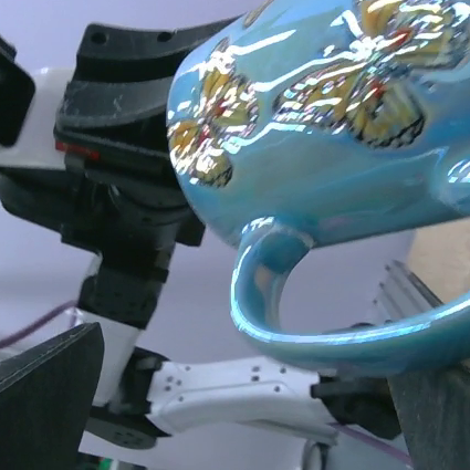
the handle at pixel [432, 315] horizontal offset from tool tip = Right 3.8 centimetres.
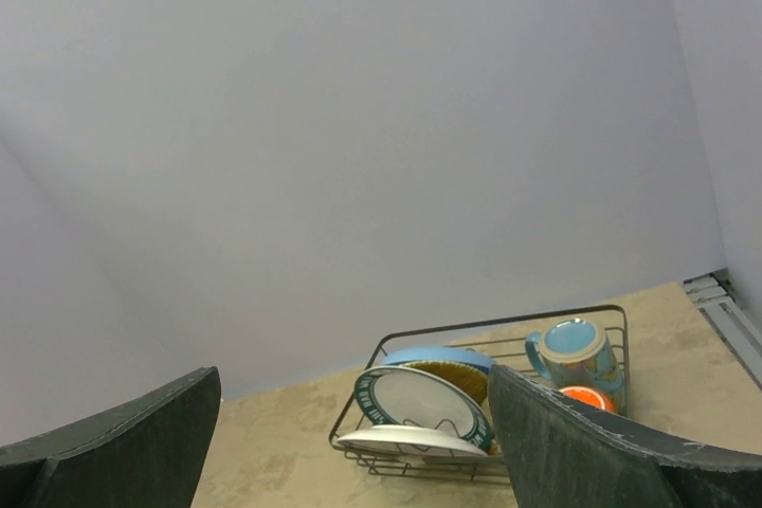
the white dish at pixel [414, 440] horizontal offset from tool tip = Right 7.2 centimetres.
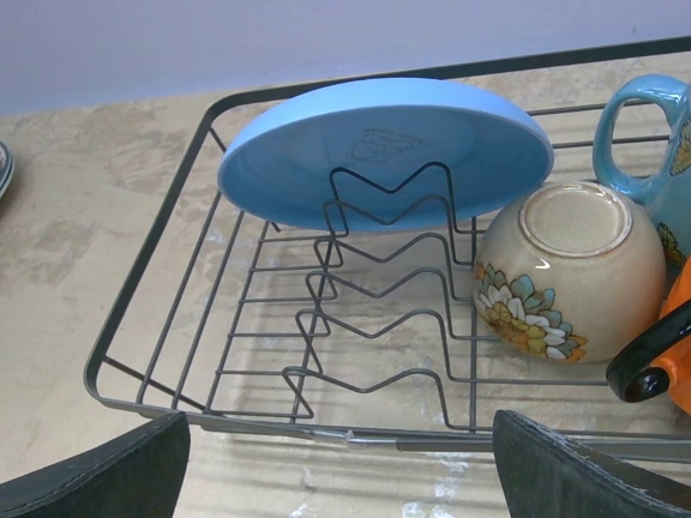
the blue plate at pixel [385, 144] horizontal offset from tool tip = Right 3.0 centimetres.
